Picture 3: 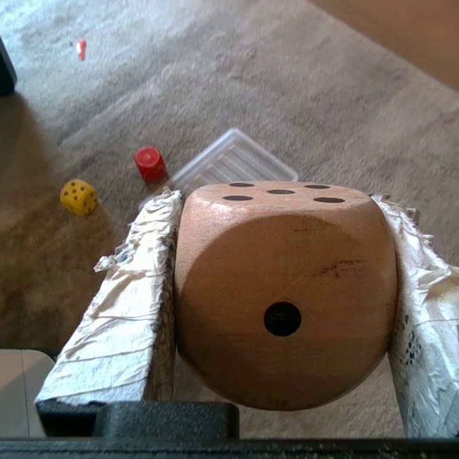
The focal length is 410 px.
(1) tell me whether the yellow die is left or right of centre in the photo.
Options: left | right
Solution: left
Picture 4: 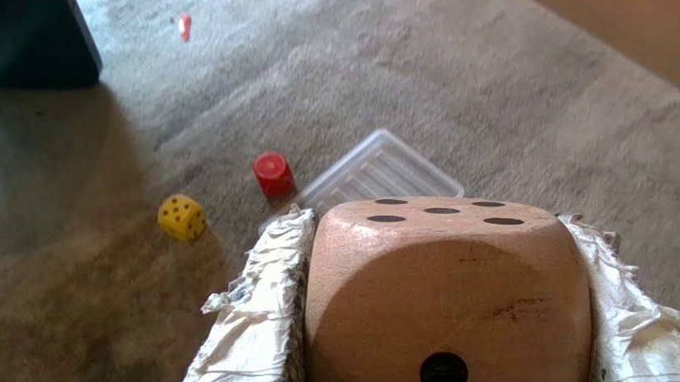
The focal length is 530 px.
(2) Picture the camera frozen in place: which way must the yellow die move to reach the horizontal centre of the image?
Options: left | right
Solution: right
